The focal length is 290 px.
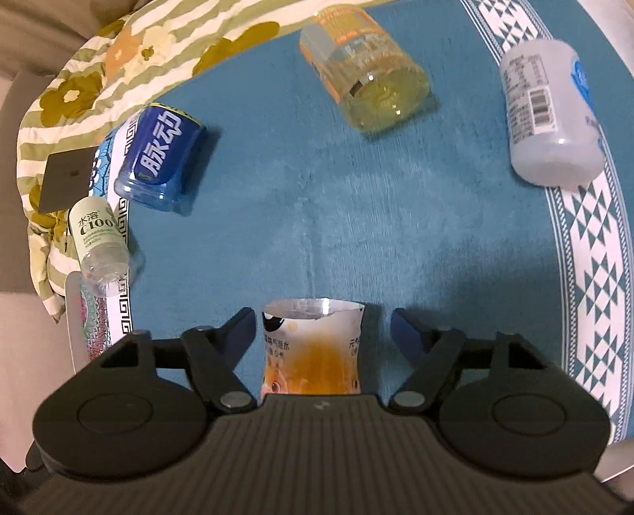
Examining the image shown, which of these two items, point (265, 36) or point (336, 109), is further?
point (265, 36)

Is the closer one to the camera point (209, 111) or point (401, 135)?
point (401, 135)

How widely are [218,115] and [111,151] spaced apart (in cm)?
21.6

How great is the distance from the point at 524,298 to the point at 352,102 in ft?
0.507

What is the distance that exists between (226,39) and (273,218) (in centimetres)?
57.5

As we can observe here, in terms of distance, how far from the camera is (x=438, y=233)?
171 mm

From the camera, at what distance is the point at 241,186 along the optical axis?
0.228 metres

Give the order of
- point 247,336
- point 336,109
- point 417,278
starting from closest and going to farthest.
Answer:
point 247,336
point 417,278
point 336,109

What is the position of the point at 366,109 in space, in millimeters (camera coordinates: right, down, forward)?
(27, -81, 161)

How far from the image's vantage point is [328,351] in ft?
0.405

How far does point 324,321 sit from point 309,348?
0.014 m

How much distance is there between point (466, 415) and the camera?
4.8cm

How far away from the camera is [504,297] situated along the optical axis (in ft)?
0.498

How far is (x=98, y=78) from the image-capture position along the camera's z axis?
789 mm

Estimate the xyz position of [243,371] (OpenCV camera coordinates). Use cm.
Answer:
(-6.1, 10.0, 21.4)

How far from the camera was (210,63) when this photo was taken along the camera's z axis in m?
0.531

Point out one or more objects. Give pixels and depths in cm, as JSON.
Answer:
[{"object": "teal counter", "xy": [356, 237], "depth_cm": 19.0}]

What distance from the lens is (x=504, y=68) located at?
0.127m
